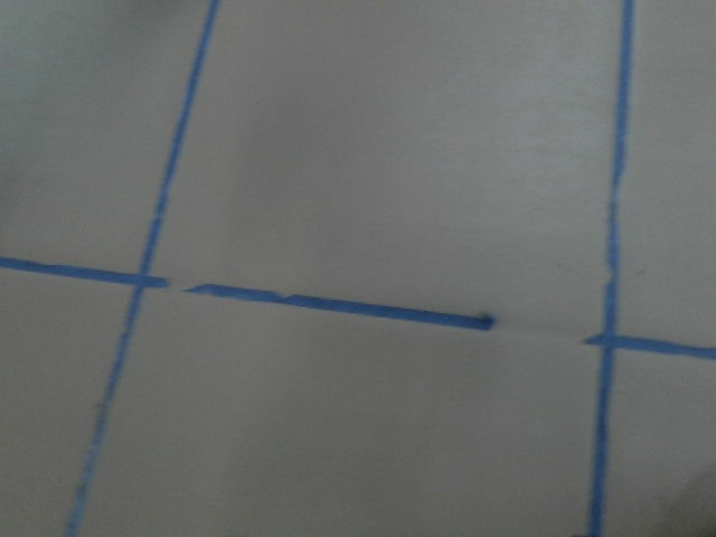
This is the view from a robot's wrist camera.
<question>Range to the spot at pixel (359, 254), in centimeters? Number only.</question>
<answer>44.3</answer>
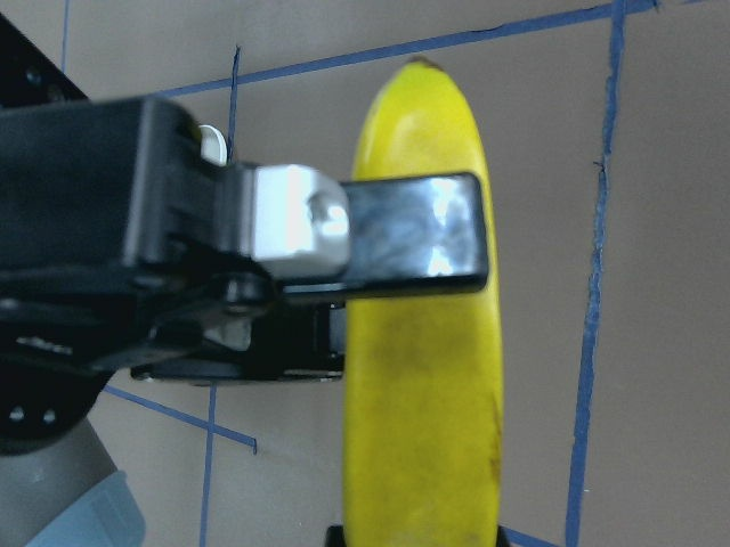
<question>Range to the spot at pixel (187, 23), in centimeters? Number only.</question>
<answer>64.9</answer>
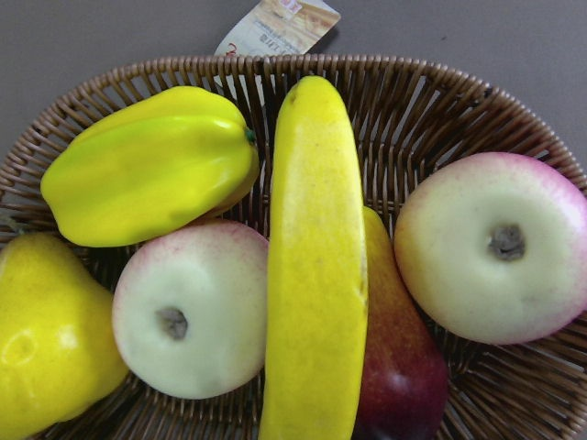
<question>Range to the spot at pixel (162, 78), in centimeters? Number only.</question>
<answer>20.7</answer>
